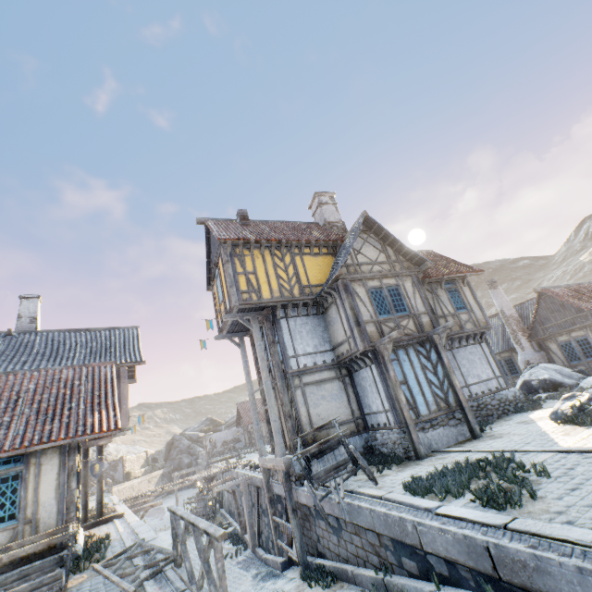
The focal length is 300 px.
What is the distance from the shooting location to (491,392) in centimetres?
1416

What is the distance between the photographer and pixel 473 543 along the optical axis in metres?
4.32

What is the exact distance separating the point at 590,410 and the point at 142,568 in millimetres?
13085

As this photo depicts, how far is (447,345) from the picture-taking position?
14.7m

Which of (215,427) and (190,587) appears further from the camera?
(215,427)

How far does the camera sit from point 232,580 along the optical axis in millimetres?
12195

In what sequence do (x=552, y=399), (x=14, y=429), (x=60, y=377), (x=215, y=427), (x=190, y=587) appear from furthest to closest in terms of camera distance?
(x=215, y=427), (x=552, y=399), (x=60, y=377), (x=14, y=429), (x=190, y=587)

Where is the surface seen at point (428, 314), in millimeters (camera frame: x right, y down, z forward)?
(5777, 825, 12883)

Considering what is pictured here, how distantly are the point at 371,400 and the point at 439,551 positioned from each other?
724 centimetres

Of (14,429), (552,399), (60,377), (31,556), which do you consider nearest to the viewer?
(31,556)

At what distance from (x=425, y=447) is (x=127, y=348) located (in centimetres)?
1600

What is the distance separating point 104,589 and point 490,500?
7887mm

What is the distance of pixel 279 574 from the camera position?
1061 cm

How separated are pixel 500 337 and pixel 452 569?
22.9 metres

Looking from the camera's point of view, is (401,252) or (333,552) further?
(401,252)

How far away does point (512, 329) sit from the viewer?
824 inches

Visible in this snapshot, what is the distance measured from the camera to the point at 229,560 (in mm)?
14617

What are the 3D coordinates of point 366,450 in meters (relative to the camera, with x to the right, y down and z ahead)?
(2.82, 6.14, 11.80)

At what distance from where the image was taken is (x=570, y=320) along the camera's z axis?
18344 mm

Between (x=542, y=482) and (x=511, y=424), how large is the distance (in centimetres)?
712

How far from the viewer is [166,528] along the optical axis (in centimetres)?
2388

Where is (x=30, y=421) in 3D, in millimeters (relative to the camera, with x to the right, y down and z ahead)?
(-8584, 4046, 9555)

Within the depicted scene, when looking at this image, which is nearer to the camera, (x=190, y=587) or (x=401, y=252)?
(x=190, y=587)
